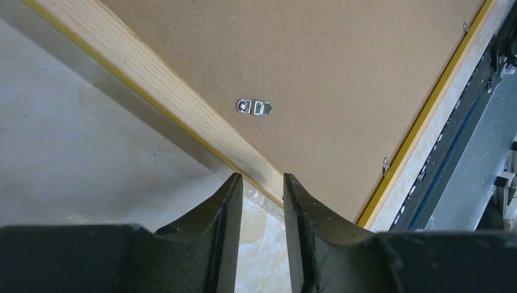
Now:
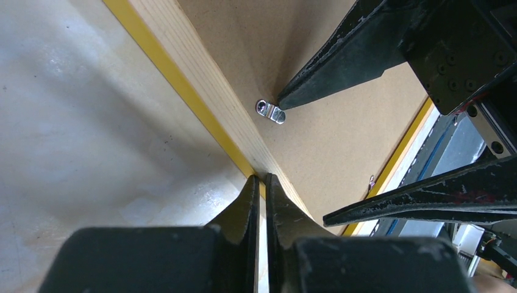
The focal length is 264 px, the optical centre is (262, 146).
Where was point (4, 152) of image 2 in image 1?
[12, 181]
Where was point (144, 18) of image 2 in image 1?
[104, 52]
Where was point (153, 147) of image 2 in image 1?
[143, 160]
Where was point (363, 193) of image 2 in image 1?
[378, 177]
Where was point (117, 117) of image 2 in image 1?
[105, 139]
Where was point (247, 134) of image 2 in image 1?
[228, 139]
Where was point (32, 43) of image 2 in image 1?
[18, 89]
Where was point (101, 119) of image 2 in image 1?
[90, 143]
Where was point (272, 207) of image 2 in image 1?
on the gripper
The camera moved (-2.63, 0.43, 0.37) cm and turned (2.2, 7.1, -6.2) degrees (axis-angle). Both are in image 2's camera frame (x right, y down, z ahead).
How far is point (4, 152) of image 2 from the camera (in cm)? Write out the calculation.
Match in image 1: (12, 181)
Lens distortion: small
Without the rotation = (12, 181) rotated by (-2.2, -7.1, 6.2) degrees = (-63, 164)
Parallax in x = -63 − 4 = -67 px
Pixels from centre = -63 − 262 = -325 px
Depth = (focal length × move right − pixels from centre × move ahead) ÷ parallax = (264 × (-2.63) − (-325) × 0.37) ÷ (-67) = (-694.32 − (-120.25)) ÷ (-67) = -574.07 ÷ (-67) = 8.6 cm
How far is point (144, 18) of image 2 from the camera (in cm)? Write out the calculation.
Match in image 1: (104, 52)
Lens distortion: small
Without the rotation = (104, 52) rotated by (-2.2, -7.1, 6.2) degrees = (70, 36)
Parallax in x = 70 − 144 = -74 px
Pixels from centre = 70 − 262 = -192 px
Depth = (focal length × move right − pixels from centre × move ahead) ÷ parallax = (264 × (-2.63) − (-192) × 0.37) ÷ (-74) = (-694.32 − (-71.04)) ÷ (-74) = -623.28 ÷ (-74) = 8.4 cm
